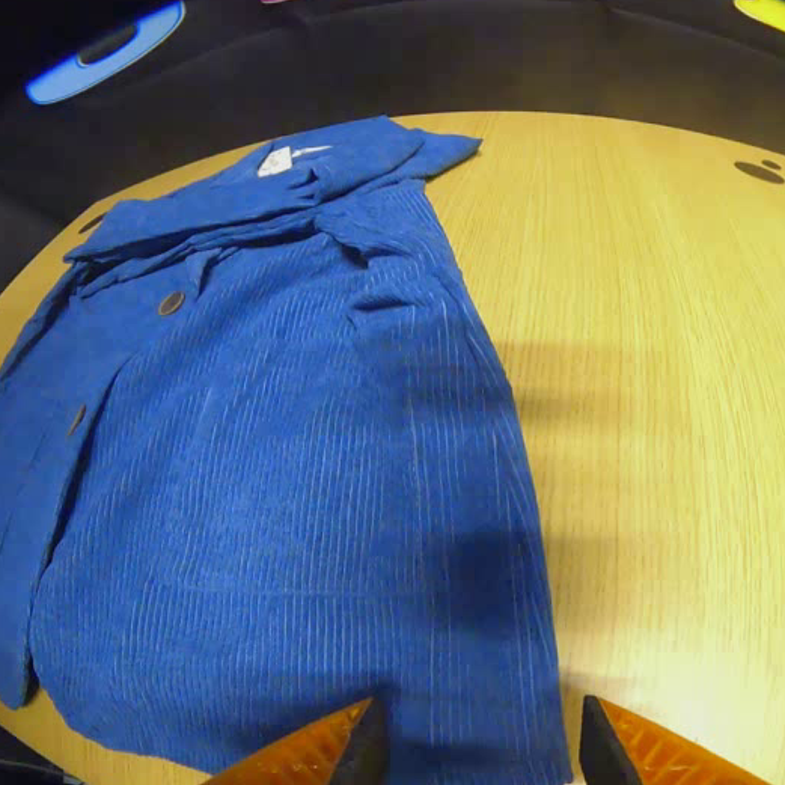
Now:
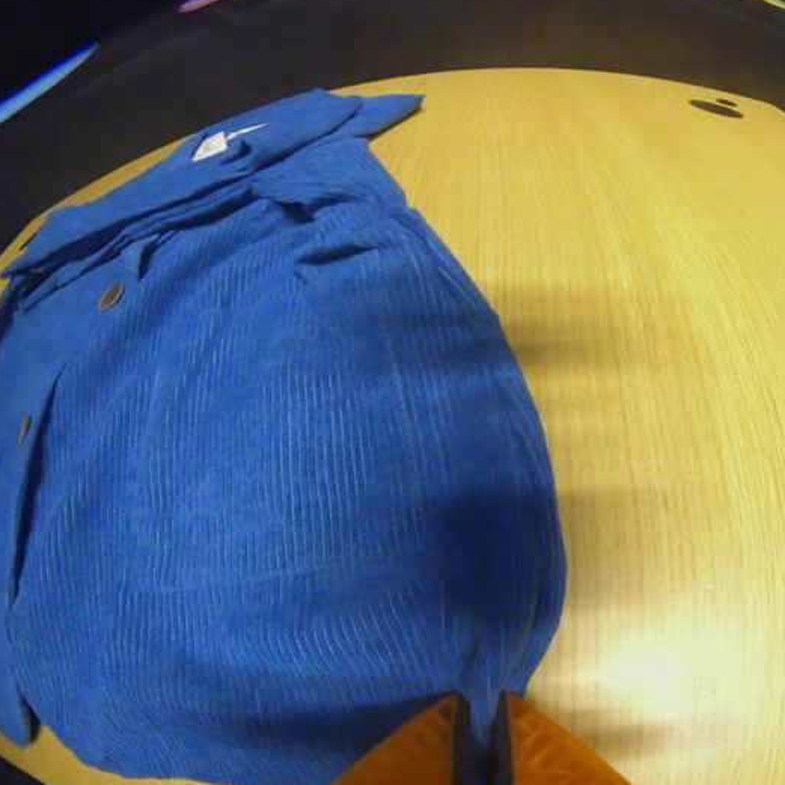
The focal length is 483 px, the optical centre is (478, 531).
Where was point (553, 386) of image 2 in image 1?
[558, 440]
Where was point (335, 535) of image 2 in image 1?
[346, 556]
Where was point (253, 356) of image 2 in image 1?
[292, 382]
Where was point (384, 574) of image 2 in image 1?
[385, 596]
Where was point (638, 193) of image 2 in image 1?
[666, 260]
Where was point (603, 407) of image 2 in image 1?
[598, 467]
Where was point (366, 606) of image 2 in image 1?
[365, 621]
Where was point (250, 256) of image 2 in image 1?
[308, 294]
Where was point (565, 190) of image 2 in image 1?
[599, 251]
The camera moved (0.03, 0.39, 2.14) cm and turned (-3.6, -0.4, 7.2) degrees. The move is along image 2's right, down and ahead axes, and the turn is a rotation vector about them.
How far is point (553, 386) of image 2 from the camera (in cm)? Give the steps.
Same point in image 1: (558, 440)
Lens distortion: too large to triangulate
Estimated depth ~ 17.1 cm
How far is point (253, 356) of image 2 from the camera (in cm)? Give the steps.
Same point in image 1: (292, 382)
Lens distortion: too large to triangulate
Estimated depth ~ 16.9 cm
